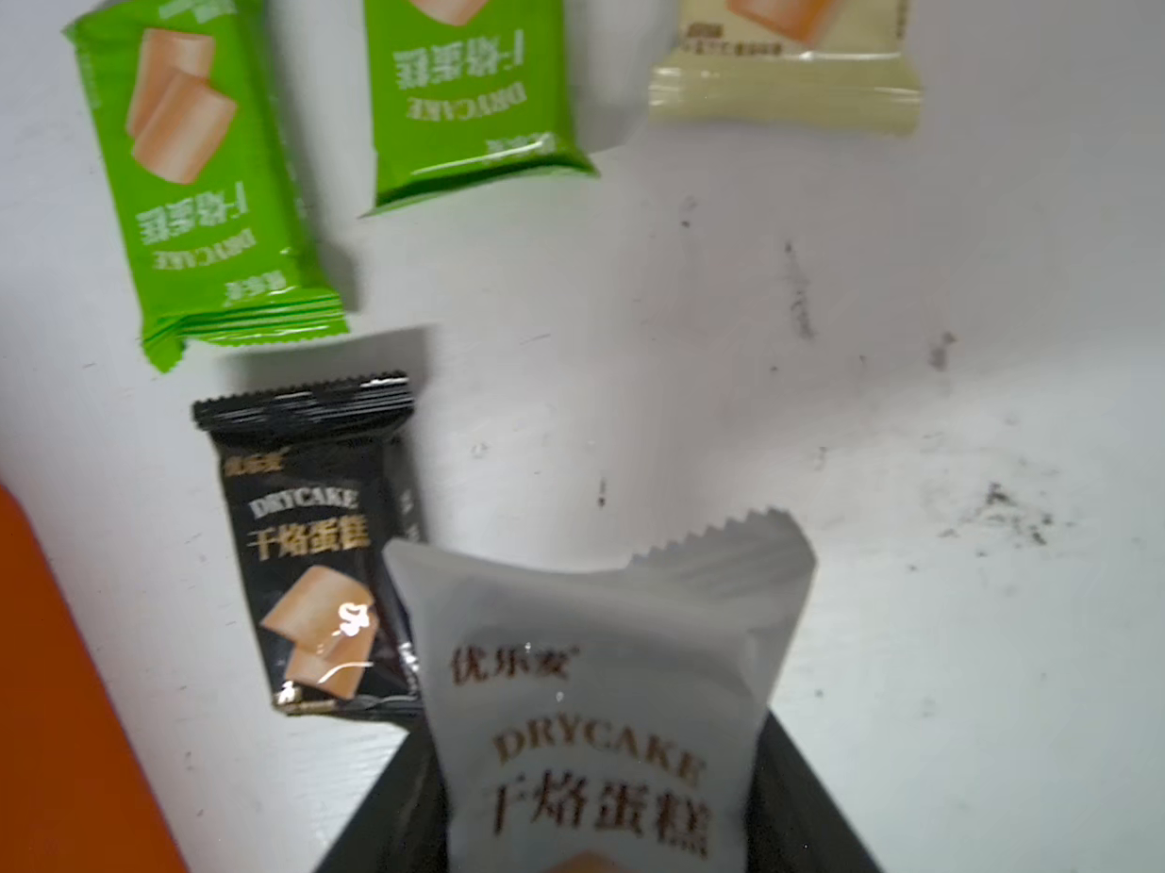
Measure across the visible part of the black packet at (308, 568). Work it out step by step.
True size ≈ 7.8 cm
Edge pixels: (303, 383), (313, 714)
Size in the image = √((313 − 303)² + (714 − 383)²) = 331 px
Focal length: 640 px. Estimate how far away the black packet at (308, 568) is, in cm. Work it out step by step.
Distance = focal length × true size / size in the image = 640 × 7.8 / 331 = 15.1 cm
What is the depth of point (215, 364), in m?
0.165
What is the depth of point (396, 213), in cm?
15.4
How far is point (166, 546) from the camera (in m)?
0.175
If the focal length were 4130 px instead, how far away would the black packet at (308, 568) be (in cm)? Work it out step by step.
Distance = focal length × true size / size in the image = 4130 × 7.8 / 331 = 97.3 cm
